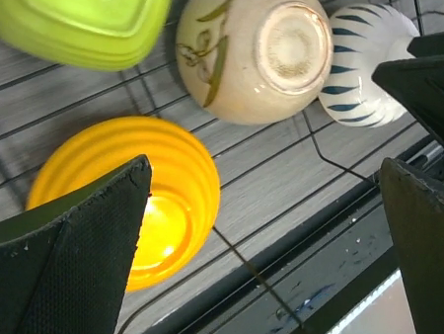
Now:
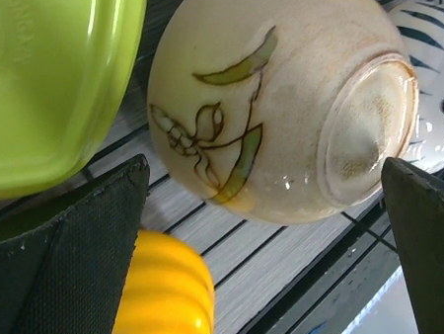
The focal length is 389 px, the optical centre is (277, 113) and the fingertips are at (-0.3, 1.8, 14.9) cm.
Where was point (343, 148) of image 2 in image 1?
[276, 55]
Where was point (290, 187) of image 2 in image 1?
[244, 71]
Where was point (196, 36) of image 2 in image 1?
[198, 1]
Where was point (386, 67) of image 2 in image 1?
[298, 10]
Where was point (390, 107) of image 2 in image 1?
[309, 38]
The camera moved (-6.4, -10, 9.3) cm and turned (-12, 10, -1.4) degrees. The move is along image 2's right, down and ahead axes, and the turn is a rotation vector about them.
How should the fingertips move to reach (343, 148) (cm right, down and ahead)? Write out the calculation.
In image 1: (276, 55)
Lens distortion: small
With the camera's turn undone = (276, 55) rotated by (12, -10, 1.4) degrees = (208, -35)
Shift in y = -35 - 148 = -183 px
Pixels from centre = -35 - 113 = -148 px
Depth = (focal length × move down - pixels from centre × move ahead) / shift = (389 × (-10) - (-148) × 9.3) / (-183) = (-3890 - (-1376.4)) / (-183) = -2513.6 / (-183) = 13.7 cm
Right of the camera = (x - centre x) × depth / focal length = (343 - 277) × 13.7 / 389 = 2.3 cm
Down from the camera = (y - centre y) × depth / focal length = (148 - 113) × 13.7 / 389 = 1.2 cm
From the fingertips = (right, down, depth) - fingertips = (2.3, 1.2, 13.7) - (-0.3, 1.8, 14.9) = (2.6, -0.6, -1.2) cm
Would the fingertips close on that exact spot? maybe
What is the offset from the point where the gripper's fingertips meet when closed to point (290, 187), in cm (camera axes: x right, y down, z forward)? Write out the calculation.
In image 1: (244, 71)
Lens distortion: small
With the camera's turn undone = (244, 71) rotated by (12, -10, 1.4) degrees = (173, -19)
Shift in y = -19 - 187 = -206 px
Pixels from centre = -19 - 113 = -132 px
Depth = (focal length × move down - pixels from centre × move ahead) / shift = (389 × (-10) - (-132) × 9.3) / (-206) = (-3890 - (-1227.6)) / (-206) = -2662.4 / (-206) = 12.9 cm
Right of the camera = (x - centre x) × depth / focal length = (290 - 277) × 12.9 / 389 = 0.4 cm
Down from the camera = (y - centre y) × depth / focal length = (187 - 113) × 12.9 / 389 = 2.5 cm
From the fingertips = (right, down, depth) - fingertips = (0.4, 2.5, 12.9) - (-0.3, 1.8, 14.9) = (0.7, 0.7, -2.0) cm
Would the fingertips close on that exact spot? maybe
